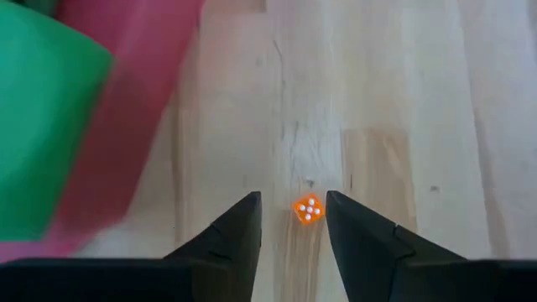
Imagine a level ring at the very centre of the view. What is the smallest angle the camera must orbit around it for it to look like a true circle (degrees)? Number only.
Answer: 8
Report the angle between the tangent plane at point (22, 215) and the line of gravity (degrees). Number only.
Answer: 39
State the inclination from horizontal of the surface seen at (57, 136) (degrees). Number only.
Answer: 71
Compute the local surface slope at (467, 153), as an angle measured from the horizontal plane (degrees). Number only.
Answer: 0
